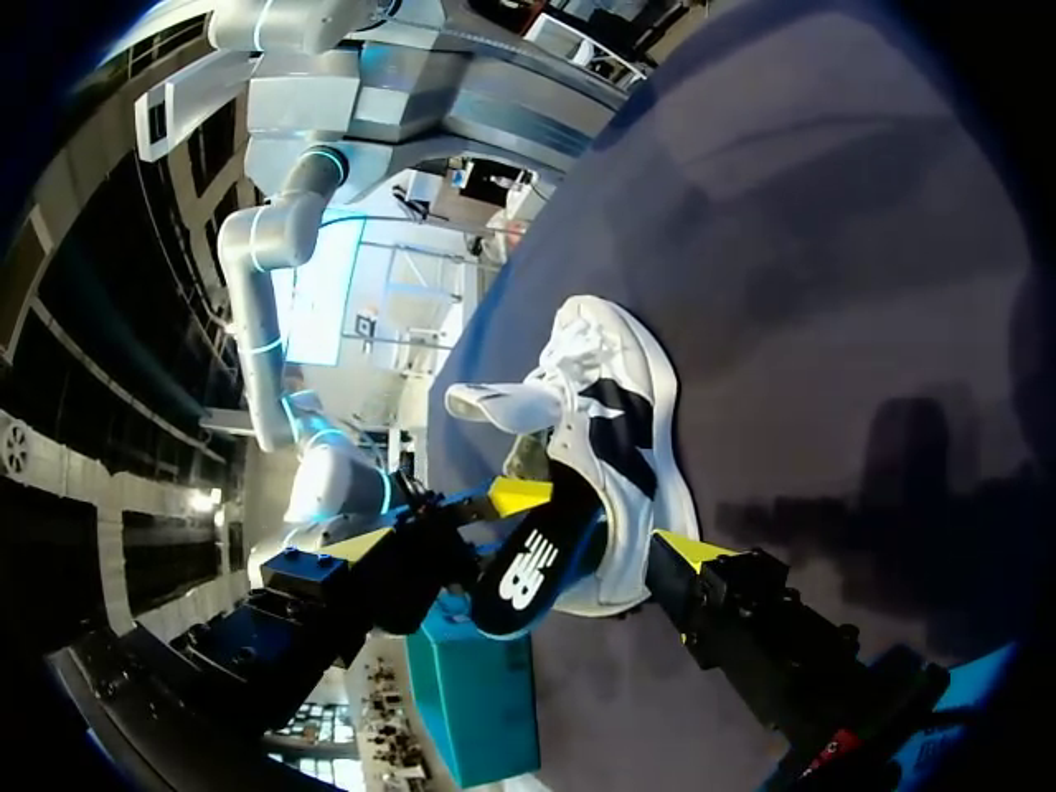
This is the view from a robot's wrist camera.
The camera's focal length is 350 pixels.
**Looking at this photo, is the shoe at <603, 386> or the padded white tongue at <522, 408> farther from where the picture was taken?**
The shoe sits farther back.

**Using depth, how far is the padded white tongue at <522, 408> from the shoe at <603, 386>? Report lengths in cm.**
About 7.3 centimeters.

